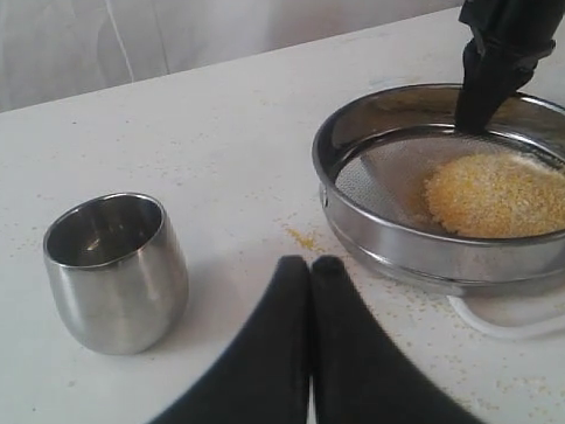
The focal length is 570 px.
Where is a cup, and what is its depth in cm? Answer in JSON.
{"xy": [114, 270], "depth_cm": 30.6}
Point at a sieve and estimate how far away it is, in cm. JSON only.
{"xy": [455, 245], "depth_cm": 33.7}
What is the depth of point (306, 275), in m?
0.106
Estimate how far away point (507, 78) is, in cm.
43.3
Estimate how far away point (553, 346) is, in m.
0.321
